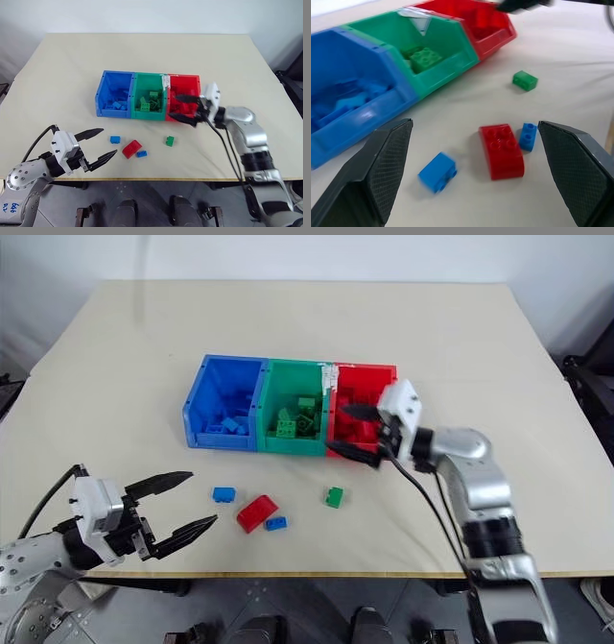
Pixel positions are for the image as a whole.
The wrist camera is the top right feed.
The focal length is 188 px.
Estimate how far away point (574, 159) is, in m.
0.072
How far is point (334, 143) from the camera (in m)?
0.174
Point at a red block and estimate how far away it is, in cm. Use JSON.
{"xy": [501, 150], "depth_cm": 18.0}
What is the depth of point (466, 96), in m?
0.265
